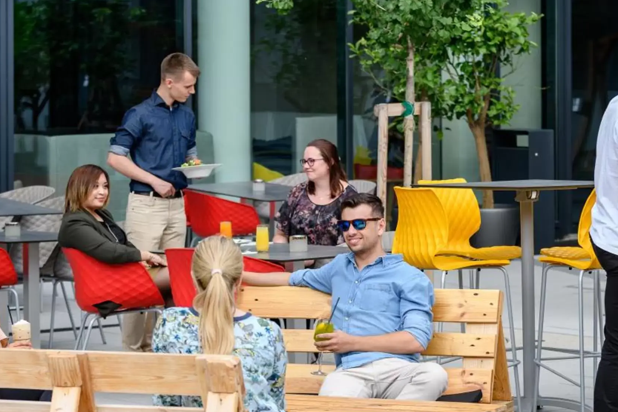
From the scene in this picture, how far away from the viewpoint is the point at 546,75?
2943 centimetres

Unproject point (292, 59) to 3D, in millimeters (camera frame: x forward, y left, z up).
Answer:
(26901, 154, 1365)

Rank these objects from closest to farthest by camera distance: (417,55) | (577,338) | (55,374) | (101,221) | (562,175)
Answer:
(55,374) → (101,221) → (577,338) → (417,55) → (562,175)

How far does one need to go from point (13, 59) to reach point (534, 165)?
584 cm

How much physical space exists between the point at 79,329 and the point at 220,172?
266 inches

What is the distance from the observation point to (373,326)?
11.9 m

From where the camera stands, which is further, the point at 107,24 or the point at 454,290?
the point at 107,24

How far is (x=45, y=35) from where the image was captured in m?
24.4

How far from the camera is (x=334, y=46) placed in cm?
2714

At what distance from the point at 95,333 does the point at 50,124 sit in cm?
534

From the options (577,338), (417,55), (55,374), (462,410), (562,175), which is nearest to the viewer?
(55,374)

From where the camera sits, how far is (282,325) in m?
15.1

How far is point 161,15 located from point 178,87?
7.68 metres

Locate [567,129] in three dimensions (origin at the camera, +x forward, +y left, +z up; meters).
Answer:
(29.28, -2.63, 0.78)

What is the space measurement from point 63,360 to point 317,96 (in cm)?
1798

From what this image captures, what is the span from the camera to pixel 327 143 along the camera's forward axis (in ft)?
50.8

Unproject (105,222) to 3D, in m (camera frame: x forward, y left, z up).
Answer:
(16.06, 1.13, -0.09)

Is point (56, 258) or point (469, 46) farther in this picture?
point (469, 46)

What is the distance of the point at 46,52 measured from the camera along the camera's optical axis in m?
24.4

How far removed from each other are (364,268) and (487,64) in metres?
15.1

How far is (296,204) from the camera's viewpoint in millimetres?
15780

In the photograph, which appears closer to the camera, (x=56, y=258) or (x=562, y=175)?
(x=56, y=258)

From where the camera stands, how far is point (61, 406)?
927 cm
